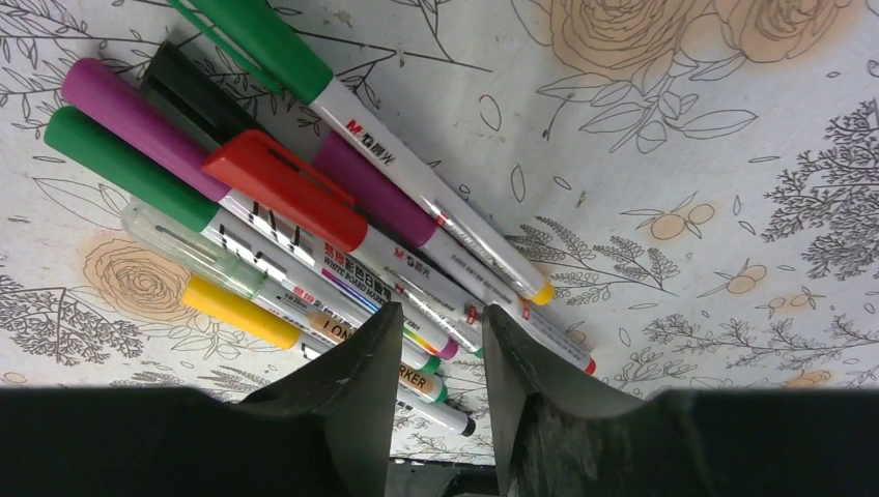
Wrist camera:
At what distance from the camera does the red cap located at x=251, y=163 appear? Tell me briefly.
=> Maybe 10.6 centimeters.
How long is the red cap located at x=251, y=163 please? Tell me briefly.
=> Approximately 4.0 centimeters.
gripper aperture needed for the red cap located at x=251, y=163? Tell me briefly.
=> Looks like 1.5 centimeters.
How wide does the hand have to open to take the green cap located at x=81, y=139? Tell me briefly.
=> Looks like 1.1 centimeters.
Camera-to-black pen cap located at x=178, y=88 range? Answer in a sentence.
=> The black pen cap located at x=178, y=88 sits about 10.5 centimeters away.
